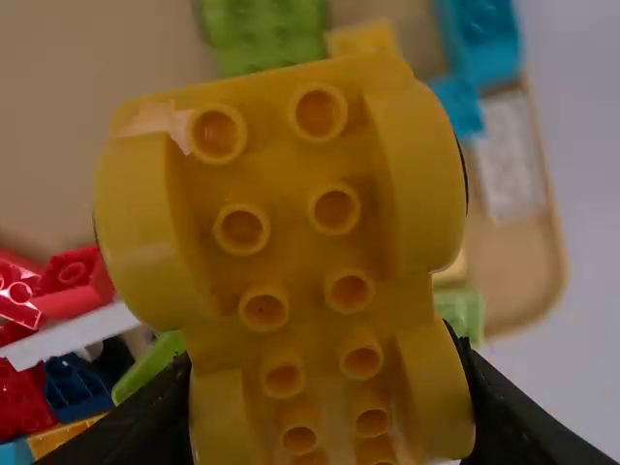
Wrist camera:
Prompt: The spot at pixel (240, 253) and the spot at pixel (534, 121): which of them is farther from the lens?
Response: the spot at pixel (534, 121)

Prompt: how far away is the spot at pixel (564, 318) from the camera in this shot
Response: 9.4 inches

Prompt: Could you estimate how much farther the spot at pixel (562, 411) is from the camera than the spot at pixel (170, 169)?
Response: 7.3 inches

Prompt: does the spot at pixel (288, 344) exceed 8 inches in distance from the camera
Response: no

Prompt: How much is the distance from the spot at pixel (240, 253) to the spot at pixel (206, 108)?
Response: 1.0 inches

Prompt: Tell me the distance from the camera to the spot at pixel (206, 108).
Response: 2.5 inches

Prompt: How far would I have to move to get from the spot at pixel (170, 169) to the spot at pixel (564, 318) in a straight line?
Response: 10.2 inches

